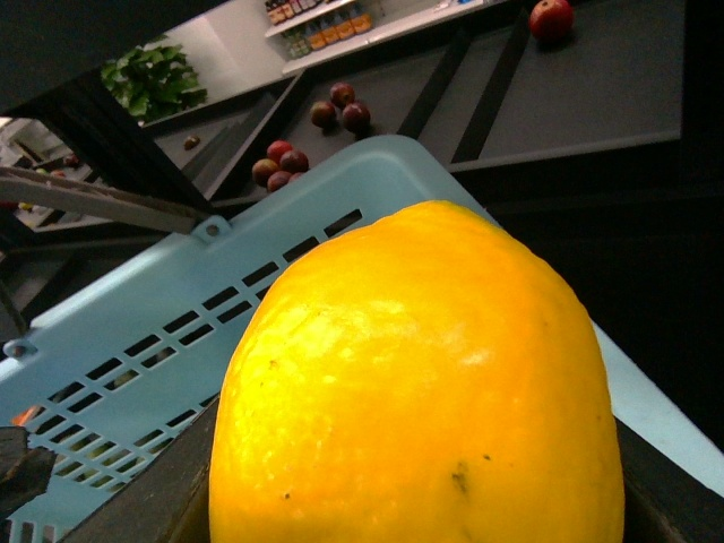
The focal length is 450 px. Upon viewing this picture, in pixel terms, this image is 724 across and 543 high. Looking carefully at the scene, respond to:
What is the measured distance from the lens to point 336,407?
58 millimetres

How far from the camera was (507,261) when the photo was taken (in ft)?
0.230

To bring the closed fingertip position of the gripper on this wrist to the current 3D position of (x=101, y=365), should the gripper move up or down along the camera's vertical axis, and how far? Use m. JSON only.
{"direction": "down", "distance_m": 0.033}

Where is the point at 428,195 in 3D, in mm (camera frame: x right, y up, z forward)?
(34, 42, 233)

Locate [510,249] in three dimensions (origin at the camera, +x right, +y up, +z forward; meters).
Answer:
(0.024, 0.005, 0.074)

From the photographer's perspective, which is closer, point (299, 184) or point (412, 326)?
point (412, 326)

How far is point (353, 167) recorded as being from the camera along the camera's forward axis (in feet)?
0.855

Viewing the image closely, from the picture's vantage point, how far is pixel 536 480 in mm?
54

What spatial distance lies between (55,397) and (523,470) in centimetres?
32.1

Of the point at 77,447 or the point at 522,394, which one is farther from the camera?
the point at 77,447

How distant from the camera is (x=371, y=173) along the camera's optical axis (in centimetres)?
26.2

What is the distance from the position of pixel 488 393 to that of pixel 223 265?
23.2 cm

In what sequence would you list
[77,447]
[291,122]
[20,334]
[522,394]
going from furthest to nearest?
[291,122] → [77,447] → [20,334] → [522,394]

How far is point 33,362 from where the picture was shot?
261 mm

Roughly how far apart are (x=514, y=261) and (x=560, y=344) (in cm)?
1.5

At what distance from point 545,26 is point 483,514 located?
3.968 ft

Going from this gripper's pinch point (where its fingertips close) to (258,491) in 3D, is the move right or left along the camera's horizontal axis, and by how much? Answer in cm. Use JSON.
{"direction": "left", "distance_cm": 2.1}

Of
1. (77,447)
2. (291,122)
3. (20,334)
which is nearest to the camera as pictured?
(20,334)

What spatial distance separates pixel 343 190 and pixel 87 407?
21.9 centimetres

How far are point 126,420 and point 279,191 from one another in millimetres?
191

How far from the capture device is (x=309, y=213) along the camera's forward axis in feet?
0.868

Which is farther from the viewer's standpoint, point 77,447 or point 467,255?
point 77,447

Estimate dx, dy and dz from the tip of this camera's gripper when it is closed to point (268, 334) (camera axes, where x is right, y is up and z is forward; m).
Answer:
(-0.022, 0.014, -0.033)

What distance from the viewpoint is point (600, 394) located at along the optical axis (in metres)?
0.064

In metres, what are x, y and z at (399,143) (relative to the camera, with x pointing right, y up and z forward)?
(0.022, 0.079, 0.266)

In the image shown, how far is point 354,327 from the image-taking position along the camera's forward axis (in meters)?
0.062

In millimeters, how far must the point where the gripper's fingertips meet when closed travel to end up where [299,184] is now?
189
